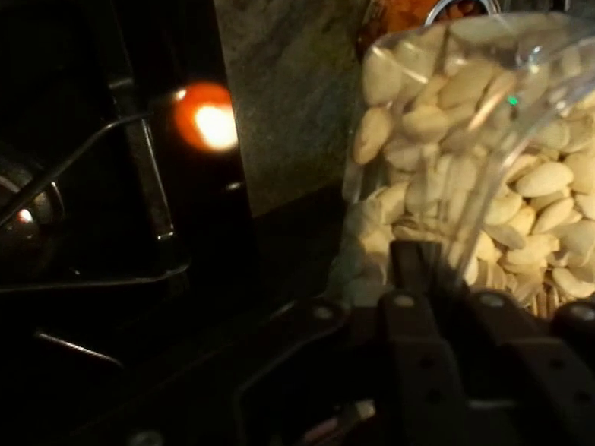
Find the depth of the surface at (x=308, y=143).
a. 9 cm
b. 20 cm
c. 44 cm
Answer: c
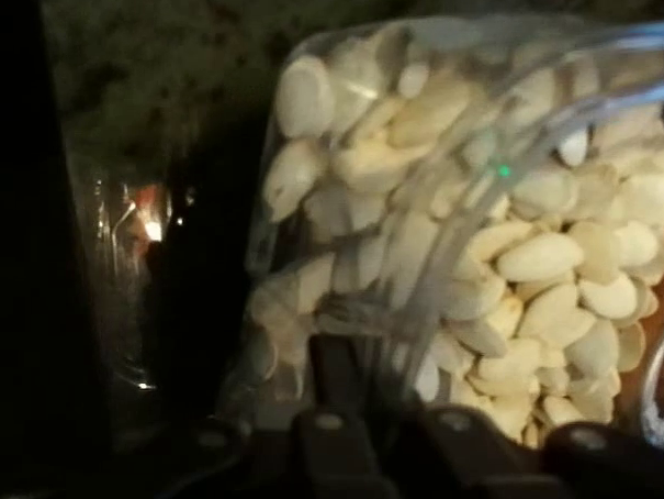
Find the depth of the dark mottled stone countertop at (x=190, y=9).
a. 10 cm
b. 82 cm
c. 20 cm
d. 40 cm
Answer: c
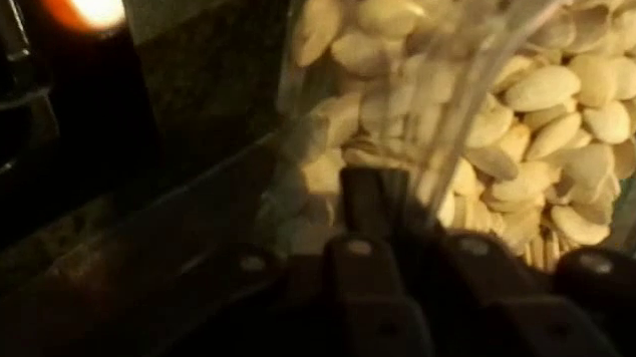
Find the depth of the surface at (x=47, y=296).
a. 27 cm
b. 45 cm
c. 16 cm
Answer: b
